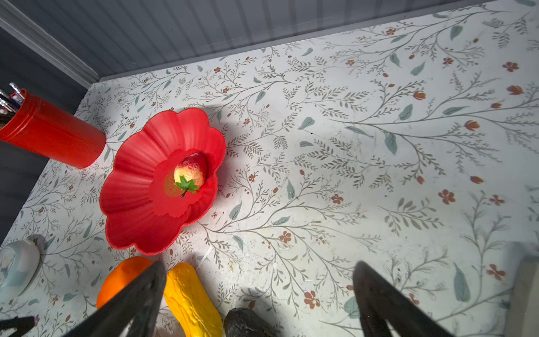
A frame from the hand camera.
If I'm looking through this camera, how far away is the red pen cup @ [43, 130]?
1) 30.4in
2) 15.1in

2)

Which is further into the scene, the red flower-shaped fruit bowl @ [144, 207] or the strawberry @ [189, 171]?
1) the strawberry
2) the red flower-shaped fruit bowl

2)

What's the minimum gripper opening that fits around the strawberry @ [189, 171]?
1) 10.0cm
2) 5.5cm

2)

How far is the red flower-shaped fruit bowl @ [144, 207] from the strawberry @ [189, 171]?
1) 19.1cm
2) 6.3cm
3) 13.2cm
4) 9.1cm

3)

